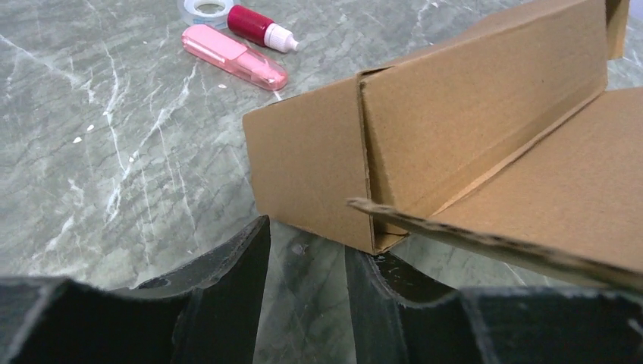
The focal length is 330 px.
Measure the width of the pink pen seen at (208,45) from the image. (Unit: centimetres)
around 2.2 centimetres

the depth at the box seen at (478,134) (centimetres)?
around 11.8 centimetres

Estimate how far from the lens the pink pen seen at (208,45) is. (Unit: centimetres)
around 23.2 centimetres

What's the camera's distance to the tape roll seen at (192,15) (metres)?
around 0.264 metres

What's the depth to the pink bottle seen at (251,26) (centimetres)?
around 24.7 centimetres

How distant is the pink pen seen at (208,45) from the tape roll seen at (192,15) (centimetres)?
around 5.5 centimetres

